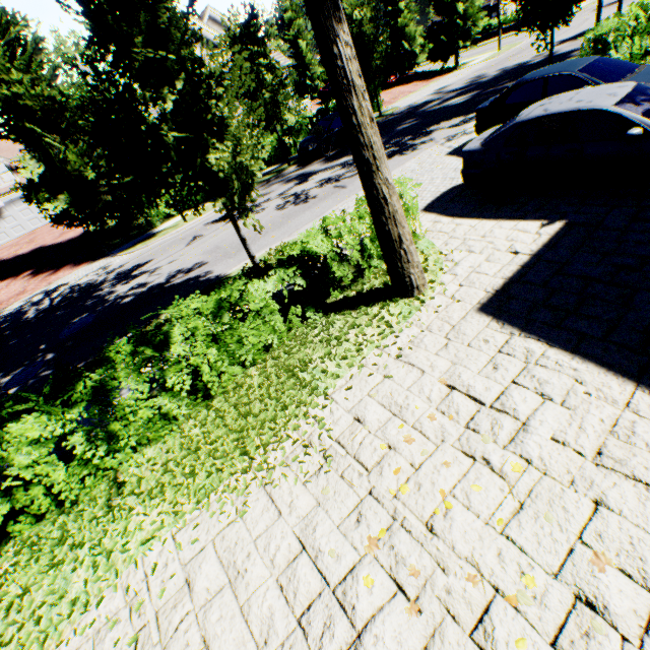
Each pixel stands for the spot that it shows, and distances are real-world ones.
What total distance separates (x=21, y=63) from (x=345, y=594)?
78.6 ft

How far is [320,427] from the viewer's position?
4328 millimetres

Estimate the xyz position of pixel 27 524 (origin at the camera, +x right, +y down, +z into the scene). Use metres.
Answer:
(-4.21, 2.83, 4.61)

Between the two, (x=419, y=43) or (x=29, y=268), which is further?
(x=419, y=43)

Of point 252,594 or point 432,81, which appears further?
point 432,81

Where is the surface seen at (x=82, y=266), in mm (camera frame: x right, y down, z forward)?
(-13171, -3175, 17672)

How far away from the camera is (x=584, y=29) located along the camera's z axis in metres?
22.7

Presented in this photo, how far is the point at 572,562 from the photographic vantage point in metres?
2.58

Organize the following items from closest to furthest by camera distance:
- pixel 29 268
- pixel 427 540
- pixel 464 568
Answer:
1. pixel 464 568
2. pixel 427 540
3. pixel 29 268

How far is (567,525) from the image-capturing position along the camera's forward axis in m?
2.76

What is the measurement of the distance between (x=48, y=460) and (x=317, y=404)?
12.1ft

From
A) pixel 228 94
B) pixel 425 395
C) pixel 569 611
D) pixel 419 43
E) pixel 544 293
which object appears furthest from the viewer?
pixel 419 43

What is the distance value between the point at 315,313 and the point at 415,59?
3844 centimetres

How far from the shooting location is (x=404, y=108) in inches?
866

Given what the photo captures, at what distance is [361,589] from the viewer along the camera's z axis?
9.48 ft

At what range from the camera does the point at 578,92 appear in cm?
637

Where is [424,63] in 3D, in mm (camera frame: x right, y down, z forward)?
(14539, -38399, 47719)

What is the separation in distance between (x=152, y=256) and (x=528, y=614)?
52.0 ft

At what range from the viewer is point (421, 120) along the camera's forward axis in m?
17.5

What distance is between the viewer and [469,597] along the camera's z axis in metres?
2.62

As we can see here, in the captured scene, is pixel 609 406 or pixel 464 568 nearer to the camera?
pixel 464 568

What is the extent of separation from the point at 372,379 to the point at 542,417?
2.07 meters

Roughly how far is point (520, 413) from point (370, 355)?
214 centimetres
